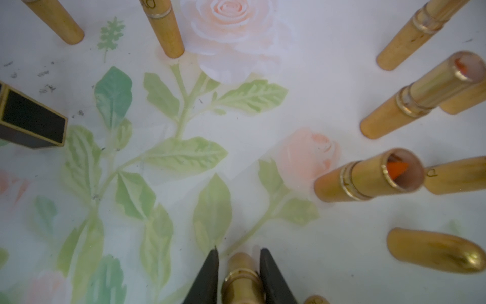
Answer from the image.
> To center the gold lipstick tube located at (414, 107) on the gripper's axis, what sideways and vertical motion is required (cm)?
9.9 to the right and 6.9 up
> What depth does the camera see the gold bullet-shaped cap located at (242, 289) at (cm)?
6.5
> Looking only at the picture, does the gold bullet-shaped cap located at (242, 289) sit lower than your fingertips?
yes
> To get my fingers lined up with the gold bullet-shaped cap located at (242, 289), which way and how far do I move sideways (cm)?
0.1 to the right
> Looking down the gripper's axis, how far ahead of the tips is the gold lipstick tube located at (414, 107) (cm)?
3.7
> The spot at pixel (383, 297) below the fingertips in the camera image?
yes
